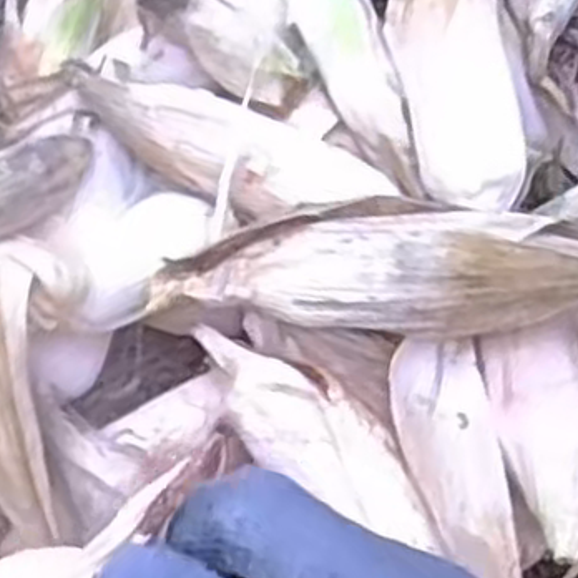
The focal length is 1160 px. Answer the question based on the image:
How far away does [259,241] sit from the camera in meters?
0.742

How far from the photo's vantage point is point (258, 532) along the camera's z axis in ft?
0.815

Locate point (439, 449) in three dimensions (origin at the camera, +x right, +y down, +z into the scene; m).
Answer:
(0.091, 0.098, 0.717)

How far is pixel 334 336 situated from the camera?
77.0 cm

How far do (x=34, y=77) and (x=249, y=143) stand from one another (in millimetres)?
179

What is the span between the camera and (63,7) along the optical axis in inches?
33.48

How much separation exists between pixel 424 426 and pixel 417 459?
0.131 feet

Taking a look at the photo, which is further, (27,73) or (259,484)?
(27,73)

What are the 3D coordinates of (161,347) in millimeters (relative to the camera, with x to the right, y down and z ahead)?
(-89, 41, 813)

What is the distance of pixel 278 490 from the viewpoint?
25.3 cm

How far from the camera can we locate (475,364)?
2.501 feet

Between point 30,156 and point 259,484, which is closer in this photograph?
point 259,484

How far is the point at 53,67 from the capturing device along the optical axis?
825 millimetres

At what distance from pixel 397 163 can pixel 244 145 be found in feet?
0.388

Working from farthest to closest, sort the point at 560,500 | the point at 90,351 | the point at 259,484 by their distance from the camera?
the point at 90,351 → the point at 560,500 → the point at 259,484

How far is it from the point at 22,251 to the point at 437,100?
0.308 m

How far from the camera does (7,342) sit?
27.24 inches

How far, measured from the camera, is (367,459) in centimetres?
67.6

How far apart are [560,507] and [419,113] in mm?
286

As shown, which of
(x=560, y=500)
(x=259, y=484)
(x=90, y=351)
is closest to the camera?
(x=259, y=484)

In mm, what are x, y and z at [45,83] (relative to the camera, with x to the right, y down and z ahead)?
(-175, -148, 821)
